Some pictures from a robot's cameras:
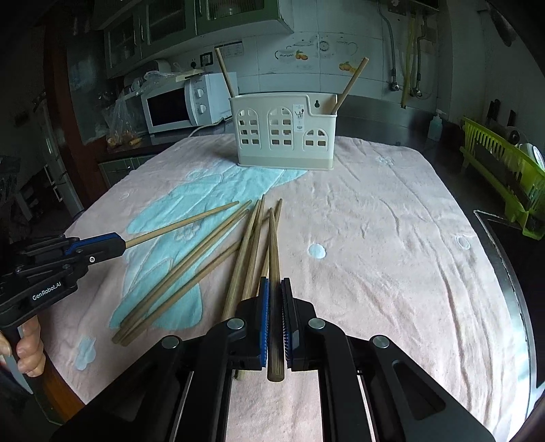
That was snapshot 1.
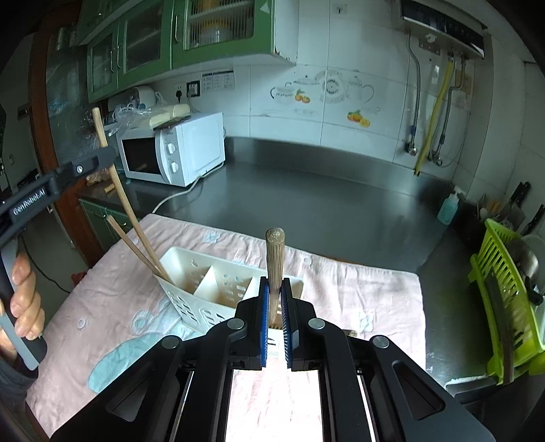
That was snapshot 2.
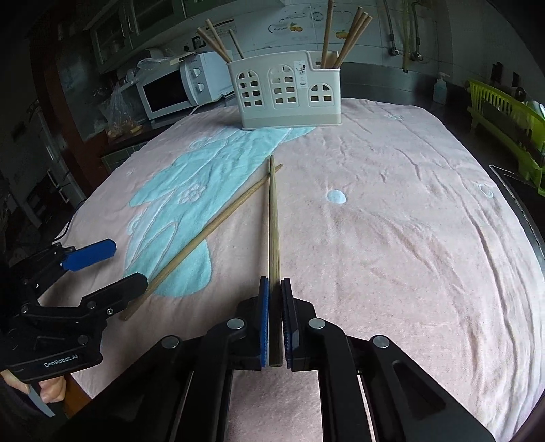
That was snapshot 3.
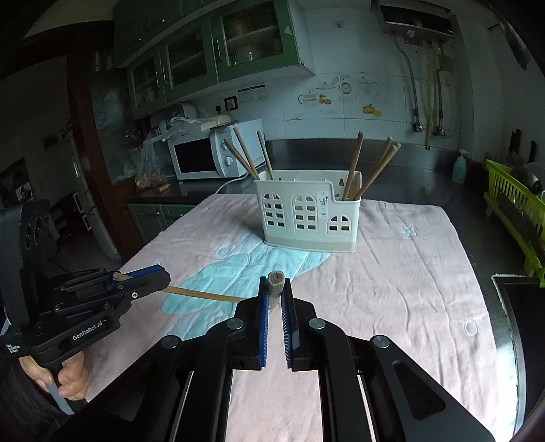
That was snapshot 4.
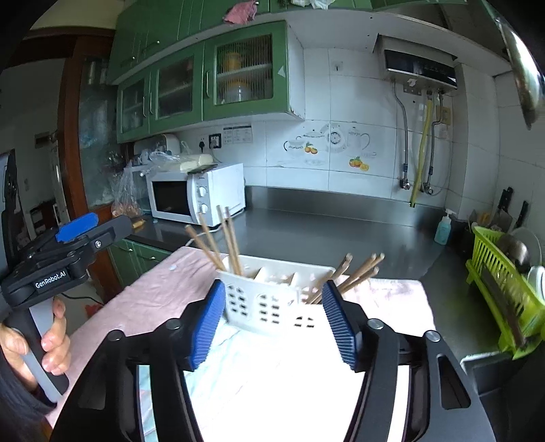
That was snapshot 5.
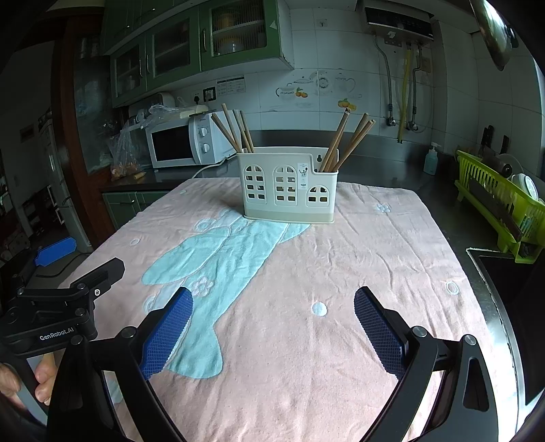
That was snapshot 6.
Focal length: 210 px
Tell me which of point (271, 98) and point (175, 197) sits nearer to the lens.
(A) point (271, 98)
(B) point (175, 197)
B
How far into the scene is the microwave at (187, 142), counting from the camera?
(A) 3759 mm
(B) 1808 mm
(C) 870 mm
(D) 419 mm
C
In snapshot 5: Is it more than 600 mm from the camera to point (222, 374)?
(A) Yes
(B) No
B
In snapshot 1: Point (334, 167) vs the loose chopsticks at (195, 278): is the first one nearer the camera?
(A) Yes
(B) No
B
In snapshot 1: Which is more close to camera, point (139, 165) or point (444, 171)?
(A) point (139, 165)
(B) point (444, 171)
B
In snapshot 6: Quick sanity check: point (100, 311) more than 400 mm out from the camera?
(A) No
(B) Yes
A
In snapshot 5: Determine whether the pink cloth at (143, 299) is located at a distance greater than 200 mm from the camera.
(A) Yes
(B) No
A
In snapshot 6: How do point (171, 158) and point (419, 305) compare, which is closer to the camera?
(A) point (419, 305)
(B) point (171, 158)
A
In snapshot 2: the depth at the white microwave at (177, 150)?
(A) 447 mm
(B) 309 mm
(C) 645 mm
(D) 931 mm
C
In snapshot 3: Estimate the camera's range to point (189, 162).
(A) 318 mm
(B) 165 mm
A
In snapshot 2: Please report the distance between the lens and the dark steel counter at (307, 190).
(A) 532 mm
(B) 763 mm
B
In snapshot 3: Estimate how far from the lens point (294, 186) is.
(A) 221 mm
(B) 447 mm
A
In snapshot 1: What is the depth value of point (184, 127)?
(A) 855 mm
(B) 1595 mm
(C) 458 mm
A
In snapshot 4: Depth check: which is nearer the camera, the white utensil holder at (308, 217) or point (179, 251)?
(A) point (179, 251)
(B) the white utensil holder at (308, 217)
B
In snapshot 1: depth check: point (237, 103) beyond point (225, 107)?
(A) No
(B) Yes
A
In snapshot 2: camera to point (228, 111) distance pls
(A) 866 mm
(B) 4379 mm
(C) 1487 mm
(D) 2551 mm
A
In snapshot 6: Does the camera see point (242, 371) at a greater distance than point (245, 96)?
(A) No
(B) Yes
A
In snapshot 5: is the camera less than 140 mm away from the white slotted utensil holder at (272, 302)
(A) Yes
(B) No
B
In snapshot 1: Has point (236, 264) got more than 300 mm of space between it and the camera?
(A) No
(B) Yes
A
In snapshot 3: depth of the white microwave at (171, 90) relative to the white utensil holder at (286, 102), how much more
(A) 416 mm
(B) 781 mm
A
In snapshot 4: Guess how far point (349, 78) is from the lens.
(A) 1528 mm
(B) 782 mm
B
